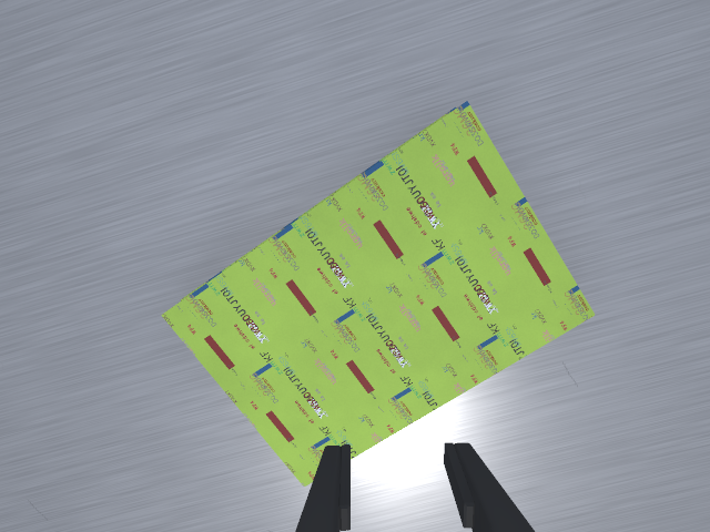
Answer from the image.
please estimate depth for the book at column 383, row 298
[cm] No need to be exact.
~23 centimetres.
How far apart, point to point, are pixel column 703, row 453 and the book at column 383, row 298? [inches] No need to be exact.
~9 inches.
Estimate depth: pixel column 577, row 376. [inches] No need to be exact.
~11 inches.
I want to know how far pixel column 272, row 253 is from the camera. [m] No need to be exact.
~0.23 metres.
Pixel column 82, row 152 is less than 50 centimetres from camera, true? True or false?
True.
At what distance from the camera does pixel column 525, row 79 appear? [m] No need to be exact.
~0.23 metres.
